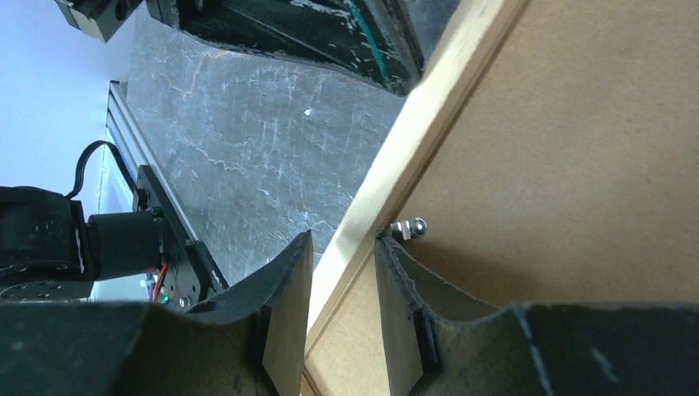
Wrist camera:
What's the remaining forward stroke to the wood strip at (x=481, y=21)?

The approach-axis offset between the TCP and the wood strip at (x=481, y=21) is 30 millimeters.

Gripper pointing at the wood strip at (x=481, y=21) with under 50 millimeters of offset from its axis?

No.

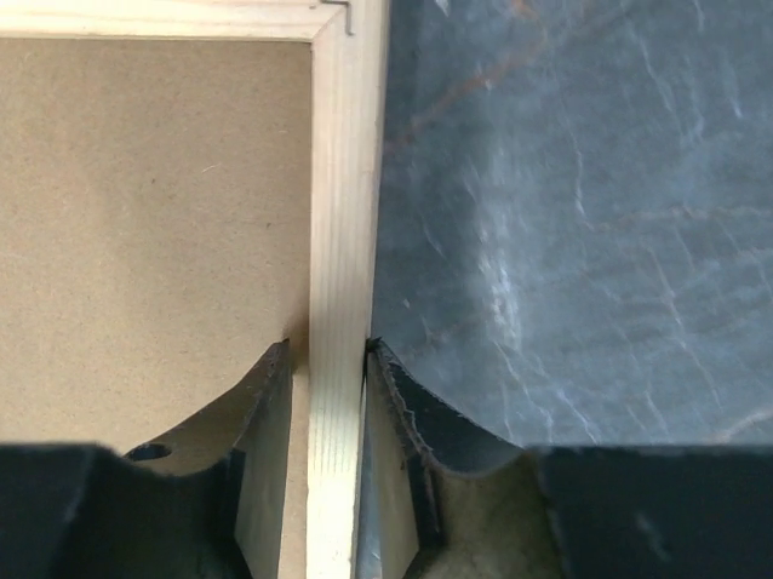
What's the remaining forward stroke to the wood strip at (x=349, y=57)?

The approach-axis offset between the TCP and the wood strip at (x=349, y=57) is 41 millimeters.

